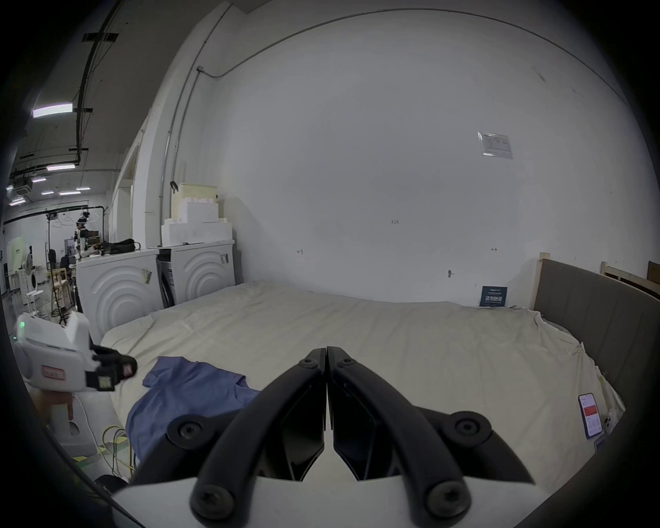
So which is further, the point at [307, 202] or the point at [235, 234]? the point at [235, 234]
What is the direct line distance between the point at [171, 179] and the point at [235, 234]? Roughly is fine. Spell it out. three feet
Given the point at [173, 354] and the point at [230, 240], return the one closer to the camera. the point at [173, 354]
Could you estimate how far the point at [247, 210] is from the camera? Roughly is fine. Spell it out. five feet
